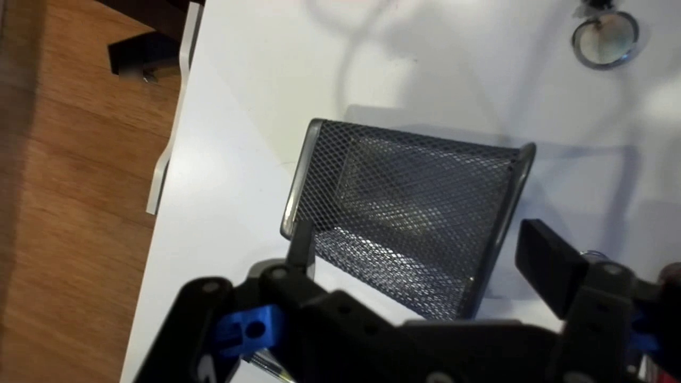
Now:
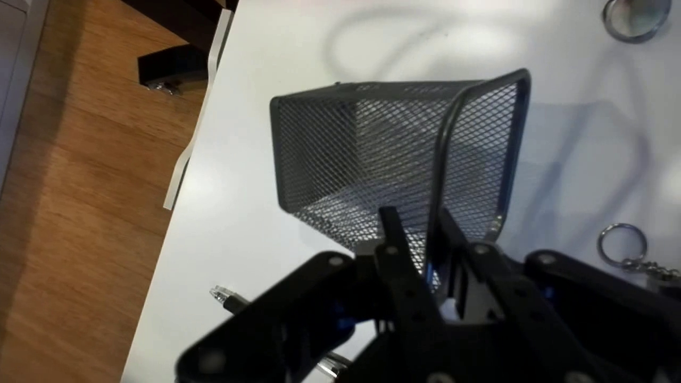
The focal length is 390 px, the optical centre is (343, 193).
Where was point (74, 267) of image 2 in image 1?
[64, 261]
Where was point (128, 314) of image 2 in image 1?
[124, 304]
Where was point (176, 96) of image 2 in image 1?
[152, 83]
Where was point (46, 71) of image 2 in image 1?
[12, 61]
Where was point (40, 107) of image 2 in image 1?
[10, 99]
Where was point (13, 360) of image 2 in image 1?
[14, 354]
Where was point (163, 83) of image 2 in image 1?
[137, 71]
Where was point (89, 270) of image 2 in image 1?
[80, 264]
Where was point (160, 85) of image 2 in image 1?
[135, 72]
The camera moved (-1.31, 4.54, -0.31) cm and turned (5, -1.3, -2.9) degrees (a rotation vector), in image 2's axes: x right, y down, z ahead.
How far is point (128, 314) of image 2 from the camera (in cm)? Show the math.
In image 1: (124, 304)
Lens distortion: small
Corrected for the turn = (124, 304) rotated by (-5, 1.3, 2.9) degrees = (123, 329)
Disparity in y = 329 - 314 = 15 px
Pixels from centre = 329 - 193 = 136 px
Depth = (focal length * move down - pixels from centre * move ahead) / disparity = (390 * 4.54 - 136 * (-0.31)) / 15 = (1770.6 - (-42.16)) / 15 = 1812.76 / 15 = 120.9 cm
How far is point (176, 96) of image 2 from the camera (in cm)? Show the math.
In image 1: (152, 83)
Lens distortion: small
Corrected for the turn = (152, 83) rotated by (-5, 1.3, 2.9) degrees = (172, 111)
Disparity in y = 111 - 96 = 15 px
Pixels from centre = 111 - 193 = -82 px
Depth = (focal length * move down - pixels from centre * move ahead) / disparity = (390 * 4.54 - (-82) * (-0.31)) / 15 = (1770.6 - 25.42) / 15 = 1745.18 / 15 = 116.3 cm
